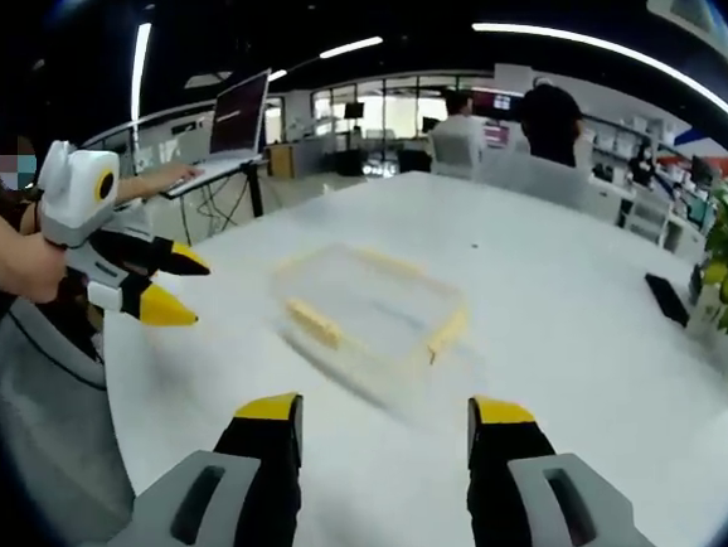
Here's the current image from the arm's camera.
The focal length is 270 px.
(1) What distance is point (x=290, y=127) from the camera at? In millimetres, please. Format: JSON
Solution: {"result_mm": 5070}
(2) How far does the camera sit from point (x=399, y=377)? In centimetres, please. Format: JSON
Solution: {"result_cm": 22.8}
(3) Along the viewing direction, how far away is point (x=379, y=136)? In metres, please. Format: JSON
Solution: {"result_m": 4.991}
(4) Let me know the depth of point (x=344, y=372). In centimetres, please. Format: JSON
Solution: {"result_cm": 23.6}
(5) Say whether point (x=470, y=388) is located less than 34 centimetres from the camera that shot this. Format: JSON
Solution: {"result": true}
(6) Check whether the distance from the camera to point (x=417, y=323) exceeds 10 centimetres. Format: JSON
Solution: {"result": true}
